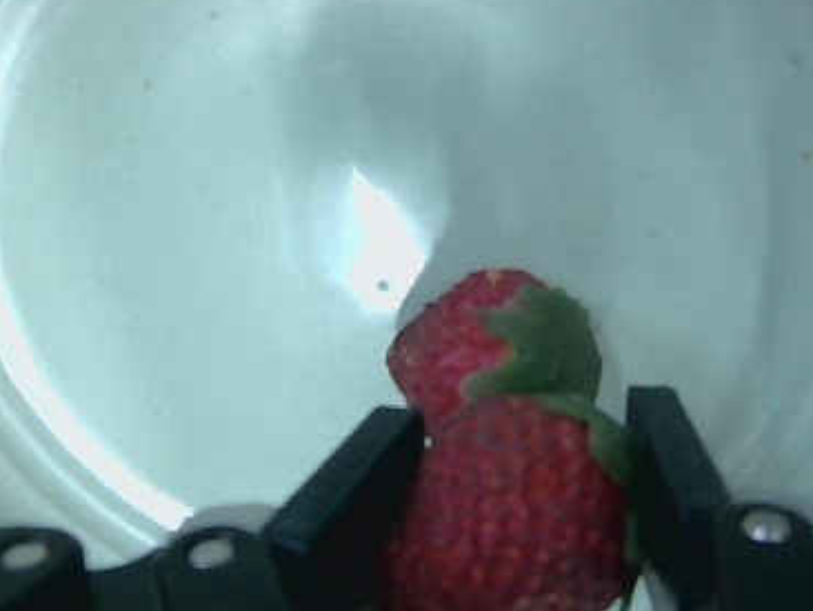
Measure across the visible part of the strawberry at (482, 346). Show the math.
Actual span ≈ 3.3 cm
Edge pixels: (390, 367), (587, 323)
Span in pixels = √((587 - 390)² + (367 - 323)²) = 202 px
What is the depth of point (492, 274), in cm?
16.8
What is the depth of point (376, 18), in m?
0.156
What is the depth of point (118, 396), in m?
0.193
